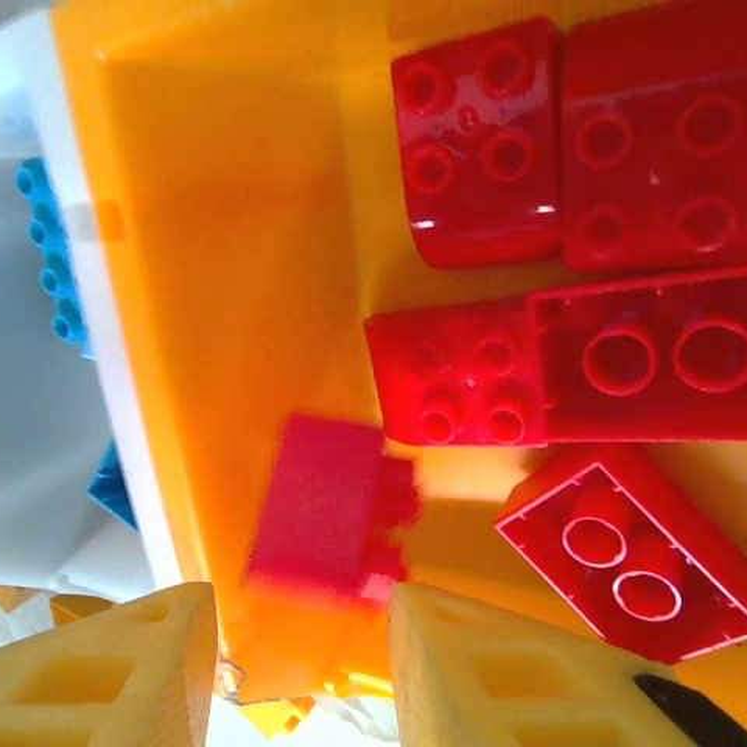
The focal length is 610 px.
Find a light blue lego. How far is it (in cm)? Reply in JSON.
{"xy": [47, 234], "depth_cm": 19.8}
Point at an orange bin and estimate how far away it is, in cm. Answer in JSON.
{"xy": [234, 120], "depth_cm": 12.0}
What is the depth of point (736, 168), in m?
0.104
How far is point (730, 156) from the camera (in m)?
0.104
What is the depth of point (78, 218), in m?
0.111
